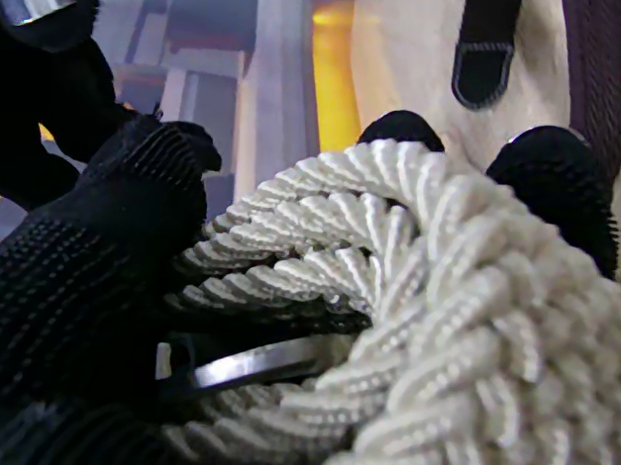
**For this photo, is the surface at (60, 18) or the surface at (308, 130) closer to the camera?**
surface at (60, 18)

**What's the distance from my viewpoint to the surface at (296, 158) (inches)?**
27

**The surface at (613, 135) is how far from the camera (inches)?**
9

**The surface at (338, 0) is how far from the camera (inches)?**
35

**What's the distance from my viewpoint to the surface at (232, 57) (inches)?**
32

